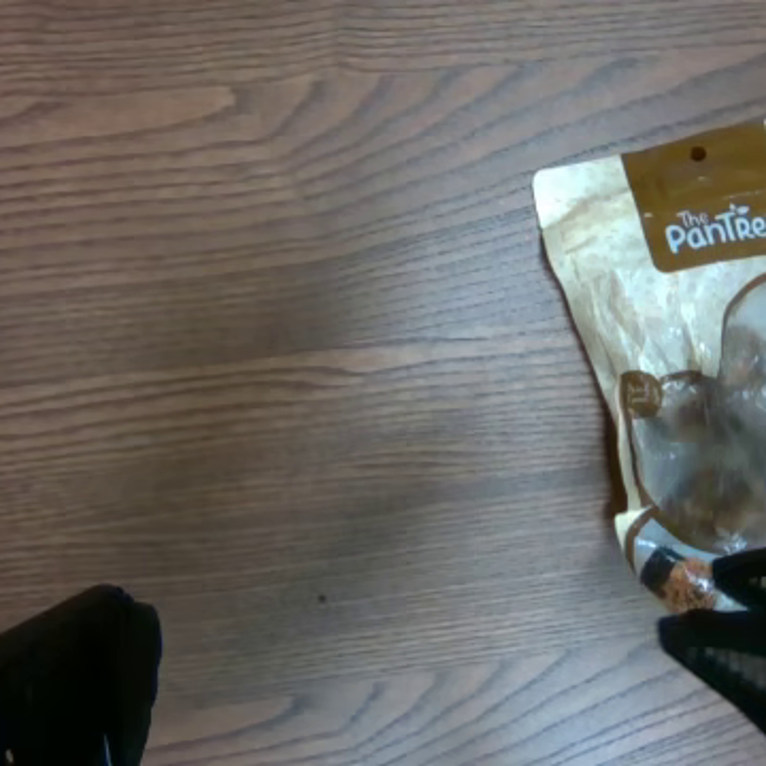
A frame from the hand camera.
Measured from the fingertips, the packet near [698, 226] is 27.8 cm away.
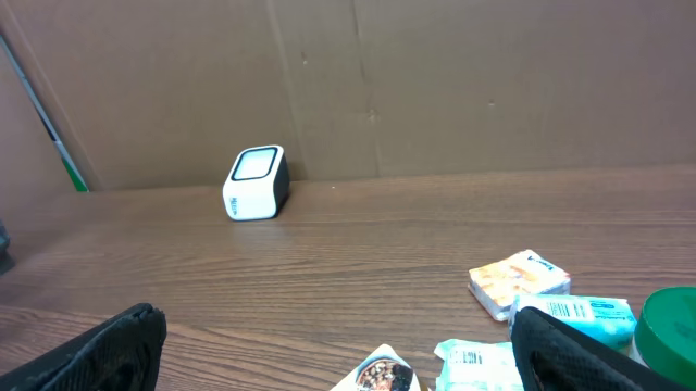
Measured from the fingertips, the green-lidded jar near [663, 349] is 19.6 cm away.
